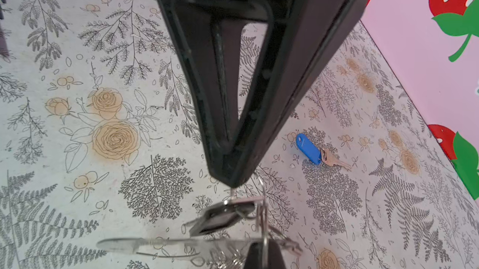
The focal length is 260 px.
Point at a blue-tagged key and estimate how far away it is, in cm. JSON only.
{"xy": [305, 146], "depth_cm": 33.0}
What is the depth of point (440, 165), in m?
0.460
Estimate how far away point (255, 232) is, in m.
0.260
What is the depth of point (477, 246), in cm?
40.2
